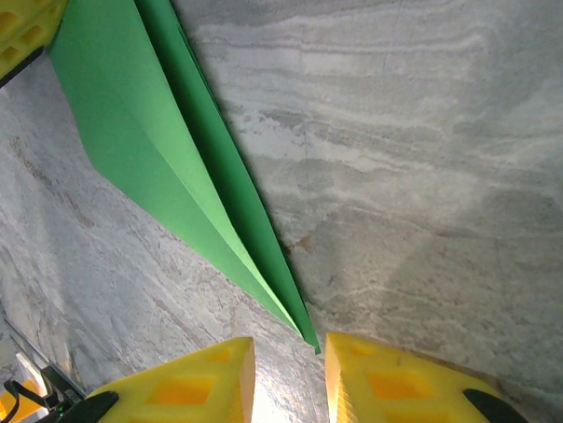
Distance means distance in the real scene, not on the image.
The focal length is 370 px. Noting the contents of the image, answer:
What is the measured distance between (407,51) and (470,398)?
0.062 meters

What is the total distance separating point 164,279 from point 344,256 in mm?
97

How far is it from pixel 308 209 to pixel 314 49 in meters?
0.038

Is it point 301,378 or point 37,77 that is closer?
point 301,378

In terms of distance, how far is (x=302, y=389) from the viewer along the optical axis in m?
0.115

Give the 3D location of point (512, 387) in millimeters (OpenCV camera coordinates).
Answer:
(46, 35, 70)

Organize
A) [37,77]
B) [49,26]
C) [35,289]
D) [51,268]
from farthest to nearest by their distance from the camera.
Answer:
[35,289], [51,268], [37,77], [49,26]

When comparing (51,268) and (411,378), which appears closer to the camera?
(411,378)

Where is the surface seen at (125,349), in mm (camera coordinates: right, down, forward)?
(-94, 83, 219)

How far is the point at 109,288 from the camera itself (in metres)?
0.206

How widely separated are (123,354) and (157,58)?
18.4 centimetres

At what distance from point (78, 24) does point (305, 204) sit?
0.120 metres

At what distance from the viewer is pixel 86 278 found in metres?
0.230

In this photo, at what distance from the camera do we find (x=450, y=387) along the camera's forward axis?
2.50 inches

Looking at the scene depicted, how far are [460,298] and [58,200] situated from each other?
0.232 meters

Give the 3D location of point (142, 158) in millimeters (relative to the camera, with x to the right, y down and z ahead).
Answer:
(-54, -21, 141)

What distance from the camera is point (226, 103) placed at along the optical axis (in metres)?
0.102

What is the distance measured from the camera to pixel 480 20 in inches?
2.28

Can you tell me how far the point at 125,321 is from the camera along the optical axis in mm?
205

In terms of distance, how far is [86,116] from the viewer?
0.534ft

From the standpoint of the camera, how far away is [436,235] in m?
0.072

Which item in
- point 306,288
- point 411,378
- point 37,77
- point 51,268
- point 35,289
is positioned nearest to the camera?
point 411,378

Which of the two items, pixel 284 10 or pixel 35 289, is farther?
pixel 35 289
